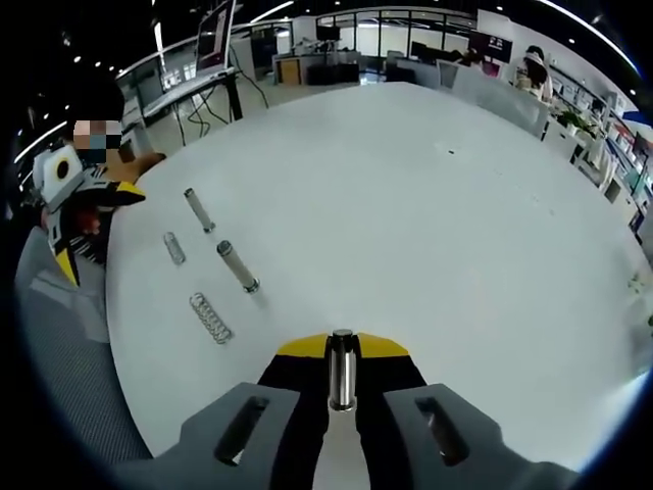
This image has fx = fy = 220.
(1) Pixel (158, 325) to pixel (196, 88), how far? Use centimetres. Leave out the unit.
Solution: 53.3
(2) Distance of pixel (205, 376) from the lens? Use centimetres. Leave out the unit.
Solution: 12.7
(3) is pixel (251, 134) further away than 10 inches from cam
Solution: yep
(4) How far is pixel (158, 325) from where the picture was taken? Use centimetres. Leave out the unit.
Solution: 15.2
